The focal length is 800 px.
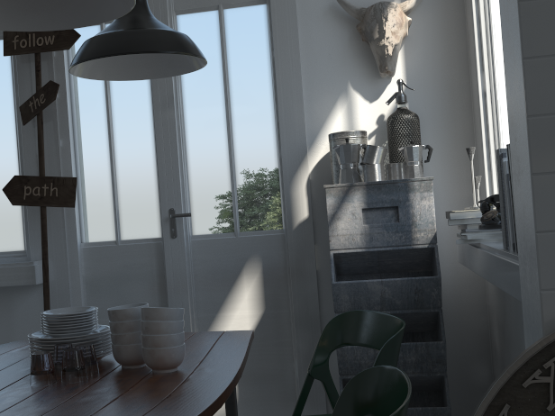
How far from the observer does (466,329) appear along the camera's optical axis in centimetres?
443

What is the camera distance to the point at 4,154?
15.7 ft

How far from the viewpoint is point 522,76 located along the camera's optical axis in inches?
83.5

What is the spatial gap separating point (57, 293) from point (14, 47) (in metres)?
1.48

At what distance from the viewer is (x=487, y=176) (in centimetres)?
406

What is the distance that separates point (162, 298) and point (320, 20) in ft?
6.02

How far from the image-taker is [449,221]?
3678 millimetres

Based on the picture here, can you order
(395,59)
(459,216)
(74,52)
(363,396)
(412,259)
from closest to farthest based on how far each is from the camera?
1. (363,396)
2. (459,216)
3. (412,259)
4. (395,59)
5. (74,52)

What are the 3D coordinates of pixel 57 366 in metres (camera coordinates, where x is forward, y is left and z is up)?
(18.19, 5.11, -3.70)

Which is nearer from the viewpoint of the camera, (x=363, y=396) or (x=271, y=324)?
(x=363, y=396)

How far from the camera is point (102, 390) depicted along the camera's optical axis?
234cm

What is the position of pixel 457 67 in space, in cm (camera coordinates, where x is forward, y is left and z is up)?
(443, -97, 76)

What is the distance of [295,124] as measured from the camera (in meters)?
4.51

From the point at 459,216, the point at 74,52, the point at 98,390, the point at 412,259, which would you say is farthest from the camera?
the point at 74,52

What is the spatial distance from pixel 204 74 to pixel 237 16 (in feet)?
1.25

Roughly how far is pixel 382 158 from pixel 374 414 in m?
2.10

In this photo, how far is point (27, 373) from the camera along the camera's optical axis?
2.67m

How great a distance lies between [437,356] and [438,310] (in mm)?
211

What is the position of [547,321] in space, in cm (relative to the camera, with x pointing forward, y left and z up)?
(210, -68, -29)

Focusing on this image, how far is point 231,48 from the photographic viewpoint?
4.63 meters

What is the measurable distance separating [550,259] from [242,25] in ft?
9.61

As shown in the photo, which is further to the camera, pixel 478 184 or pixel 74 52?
pixel 74 52
